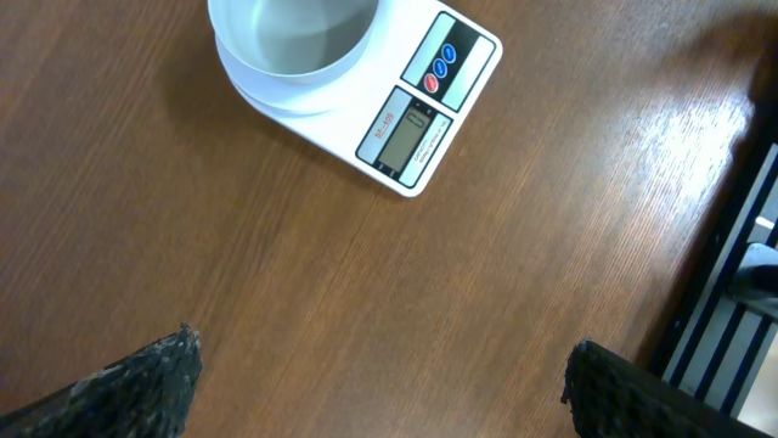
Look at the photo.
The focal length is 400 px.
- the blue TARE button seen at (450, 52) lateral side relative to the gripper: right
- distance, fingertips to the display (cm): 24.3
- sideways move to the scale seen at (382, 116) (cm): 0.6 left
